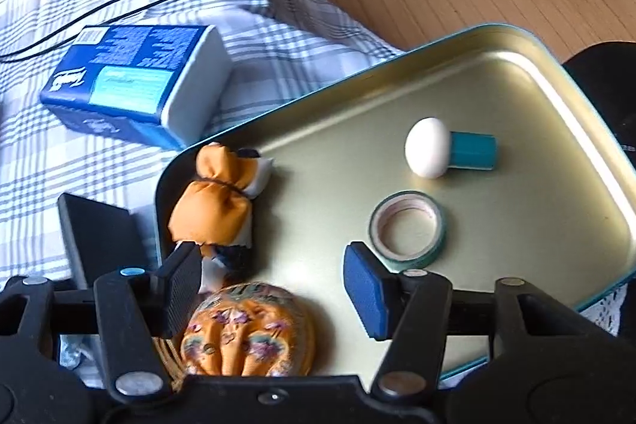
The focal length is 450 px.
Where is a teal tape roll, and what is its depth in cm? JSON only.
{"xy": [407, 225], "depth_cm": 26.9}
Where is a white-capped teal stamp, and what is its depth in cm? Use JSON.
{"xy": [448, 147], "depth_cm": 25.8}
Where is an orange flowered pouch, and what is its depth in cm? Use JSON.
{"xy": [247, 329], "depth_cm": 23.1}
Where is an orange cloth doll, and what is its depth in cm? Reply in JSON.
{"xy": [216, 197], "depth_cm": 28.2}
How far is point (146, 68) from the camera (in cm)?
34.4
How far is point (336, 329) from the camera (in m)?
0.257
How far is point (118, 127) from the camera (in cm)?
36.4
